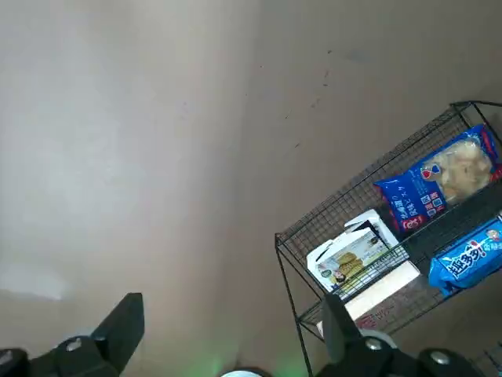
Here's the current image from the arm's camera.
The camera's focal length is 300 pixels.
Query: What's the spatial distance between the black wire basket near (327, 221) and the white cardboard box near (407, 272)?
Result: 8.1 inches
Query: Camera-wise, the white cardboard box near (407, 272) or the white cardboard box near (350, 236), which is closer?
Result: the white cardboard box near (407, 272)
